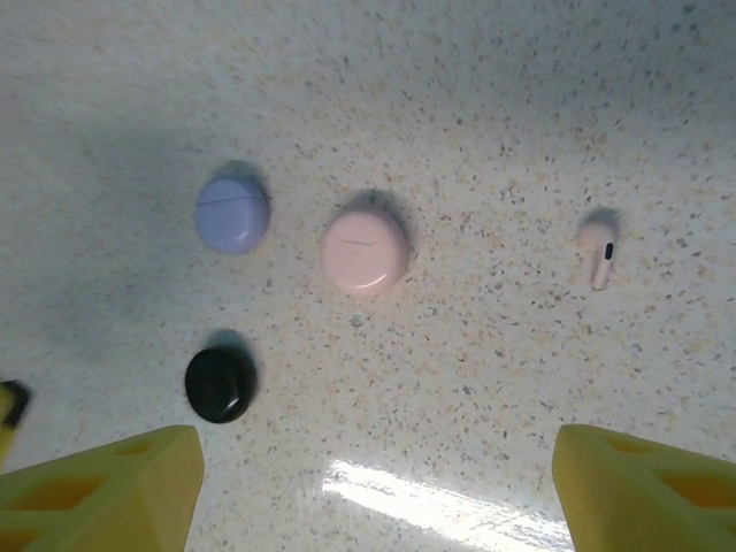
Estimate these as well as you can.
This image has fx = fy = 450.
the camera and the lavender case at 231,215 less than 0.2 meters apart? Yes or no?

No

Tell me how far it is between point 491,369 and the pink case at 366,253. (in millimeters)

90 millimeters

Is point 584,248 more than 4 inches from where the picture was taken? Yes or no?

Yes

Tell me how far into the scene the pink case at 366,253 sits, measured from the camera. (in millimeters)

239 millimeters

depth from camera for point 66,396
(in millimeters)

359 millimeters

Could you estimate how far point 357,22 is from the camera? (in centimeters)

26 centimeters

